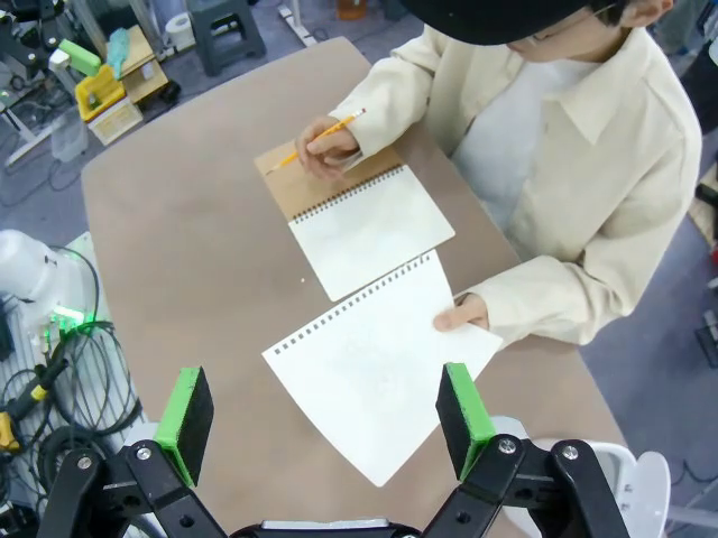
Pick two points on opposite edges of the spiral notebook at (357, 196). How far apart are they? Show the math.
Real size ≈ 20.7 cm
Opposite edges: (293, 232), (409, 168)
Apparent size = √((409 - 293)² + (232 - 168)²) = 132 px
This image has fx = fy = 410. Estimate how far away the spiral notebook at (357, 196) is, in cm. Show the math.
Depth = focal length × real size / apparent size = 410 × 20.7 / 132 = 64.3 cm
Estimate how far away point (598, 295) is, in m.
0.47
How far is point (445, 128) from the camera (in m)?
0.65
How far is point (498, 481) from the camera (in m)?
0.09
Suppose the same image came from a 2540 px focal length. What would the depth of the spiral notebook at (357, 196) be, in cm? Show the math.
Depth = focal length × real size / apparent size = 2540 × 20.7 / 132 = 398.3 cm
